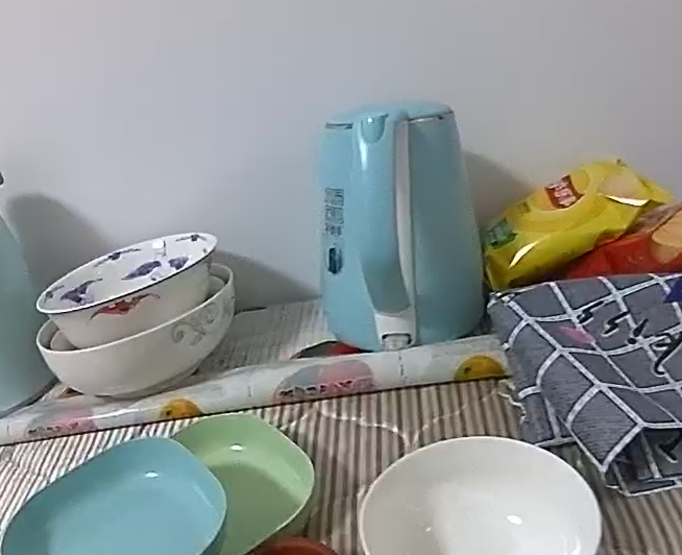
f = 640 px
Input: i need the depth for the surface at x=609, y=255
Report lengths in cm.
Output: approx. 53 cm
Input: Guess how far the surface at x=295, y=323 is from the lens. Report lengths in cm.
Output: approx. 64 cm
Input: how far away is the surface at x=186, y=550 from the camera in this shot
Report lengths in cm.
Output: approx. 34 cm
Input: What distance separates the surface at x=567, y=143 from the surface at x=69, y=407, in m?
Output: approx. 0.54 m
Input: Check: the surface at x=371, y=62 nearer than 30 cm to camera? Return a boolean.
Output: false
